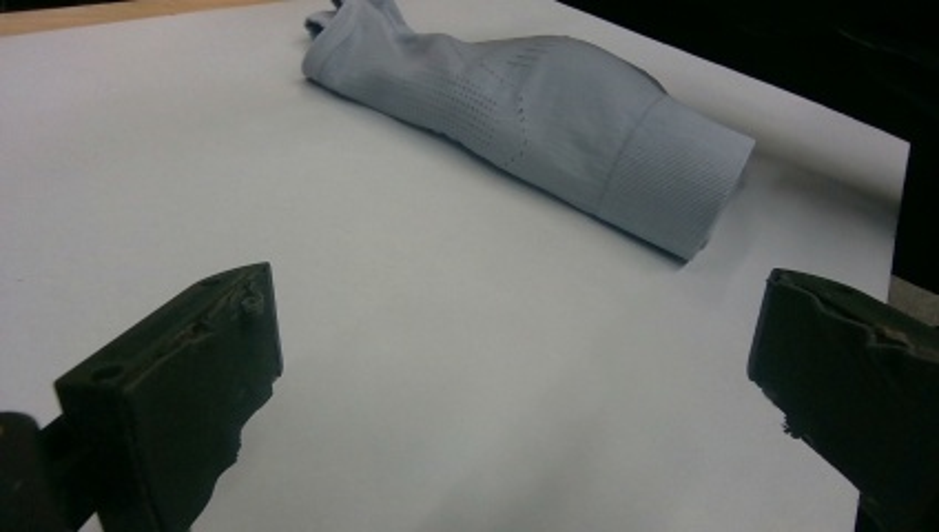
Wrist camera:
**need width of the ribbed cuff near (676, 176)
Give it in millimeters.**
around 57 mm

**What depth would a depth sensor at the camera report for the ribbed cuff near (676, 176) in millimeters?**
around 246 mm

